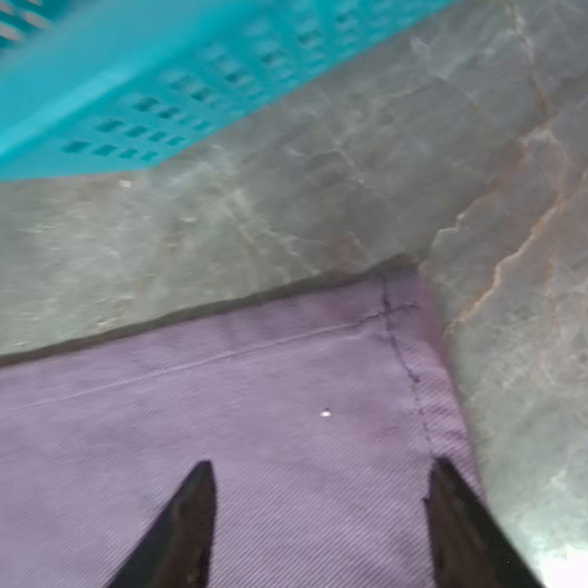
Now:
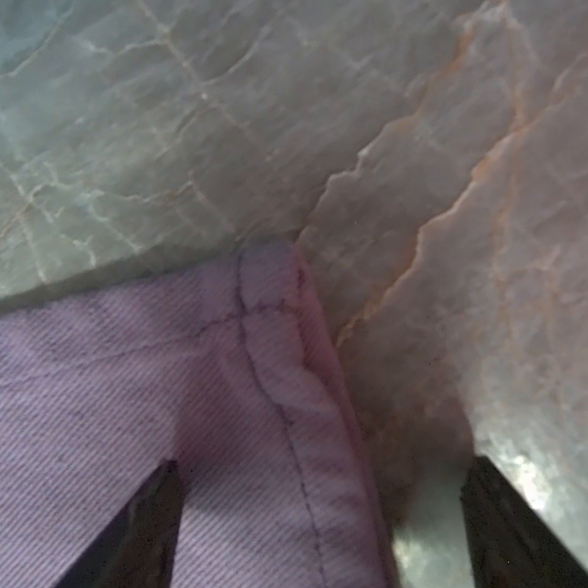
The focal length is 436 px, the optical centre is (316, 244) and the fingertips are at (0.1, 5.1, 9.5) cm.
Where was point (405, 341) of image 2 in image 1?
[488, 337]
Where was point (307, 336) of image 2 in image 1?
[429, 326]
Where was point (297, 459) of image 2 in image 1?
[421, 406]
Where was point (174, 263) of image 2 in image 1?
[339, 282]
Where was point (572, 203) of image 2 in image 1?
out of view
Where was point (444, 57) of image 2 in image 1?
[511, 160]
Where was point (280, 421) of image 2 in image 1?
[410, 381]
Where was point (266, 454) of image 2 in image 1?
[400, 404]
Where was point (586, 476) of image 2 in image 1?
out of view
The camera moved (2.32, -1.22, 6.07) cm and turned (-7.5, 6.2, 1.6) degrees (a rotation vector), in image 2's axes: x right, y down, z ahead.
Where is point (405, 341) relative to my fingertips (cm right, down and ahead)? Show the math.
In image 1: (488, 337)
Lens distortion: small
Corrected for the turn = (488, 337) rotated by (7.5, -6.2, -1.6) degrees = (435, 272)
Parallax in y = 272 - 341 = -69 px
Pixels from centre = 272 - 244 = 28 px
Depth = (focal length × move down - pixels from centre × move ahead) / parallax = (436 × (-1.22) - 28 × 6.07) / (-69) = (-531.92 - 169.96) / (-69) = -701.88 / (-69) = 10.2 cm
Right of the camera ≈ 2.1 cm
Down from the camera ≈ 2.1 cm
Offset = (right, down, depth) - fingertips = (2.1, 2.1, 10.2) - (0.1, 5.1, 9.5) = (2.0, -3.0, 0.7) cm
Between the fingers? no
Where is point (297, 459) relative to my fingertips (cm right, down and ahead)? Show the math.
In image 1: (421, 406)
Lens distortion: small
Corrected for the turn = (421, 406) rotated by (7.5, -6.2, -1.6) degrees = (373, 339)
Parallax in y = 339 - 459 = -120 px
Pixels from centre = 339 - 244 = 95 px
Depth = (focal length × move down - pixels from centre × move ahead) / parallax = (436 × (-1.22) - 95 × 6.07) / (-120) = (-531.92 - 576.65) / (-120) = -1108.57 / (-120) = 9.2 cm
Right of the camera ≈ -0.4 cm
Down from the camera ≈ 4.3 cm
Offset = (right, down, depth) - fingertips = (-0.4, 4.3, 9.2) - (0.1, 5.1, 9.5) = (-0.5, -0.8, -0.3) cm
Between the fingers? yes
